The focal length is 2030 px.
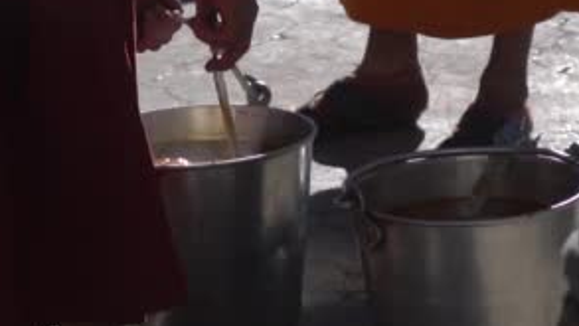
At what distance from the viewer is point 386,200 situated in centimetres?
266

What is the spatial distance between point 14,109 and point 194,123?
0.53 meters

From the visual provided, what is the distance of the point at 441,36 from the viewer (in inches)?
140

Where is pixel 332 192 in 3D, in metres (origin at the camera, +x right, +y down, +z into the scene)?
(0.08, 0.05, 3.62)

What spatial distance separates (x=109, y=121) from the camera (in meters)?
2.50

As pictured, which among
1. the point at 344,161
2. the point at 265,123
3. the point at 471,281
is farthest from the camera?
the point at 344,161

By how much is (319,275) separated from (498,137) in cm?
44

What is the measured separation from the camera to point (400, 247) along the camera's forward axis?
2.53 meters

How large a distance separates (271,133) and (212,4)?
320 millimetres

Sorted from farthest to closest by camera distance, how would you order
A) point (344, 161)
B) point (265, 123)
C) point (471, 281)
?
1. point (344, 161)
2. point (265, 123)
3. point (471, 281)

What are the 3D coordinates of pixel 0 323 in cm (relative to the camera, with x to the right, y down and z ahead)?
(-36, 20, 252)

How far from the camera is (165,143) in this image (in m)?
3.01

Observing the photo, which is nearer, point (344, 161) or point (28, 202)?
point (28, 202)

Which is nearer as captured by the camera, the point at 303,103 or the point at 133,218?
the point at 133,218

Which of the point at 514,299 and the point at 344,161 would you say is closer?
the point at 514,299

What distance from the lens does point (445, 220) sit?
2.53 meters

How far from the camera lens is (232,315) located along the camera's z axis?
2.90 metres

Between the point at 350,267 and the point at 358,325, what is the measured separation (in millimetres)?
227

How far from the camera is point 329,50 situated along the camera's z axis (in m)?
4.50

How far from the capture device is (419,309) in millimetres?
2537

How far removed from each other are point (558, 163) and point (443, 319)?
0.27 meters

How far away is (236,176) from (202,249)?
4.9 inches

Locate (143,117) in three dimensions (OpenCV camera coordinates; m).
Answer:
(-0.21, -0.07, 2.94)
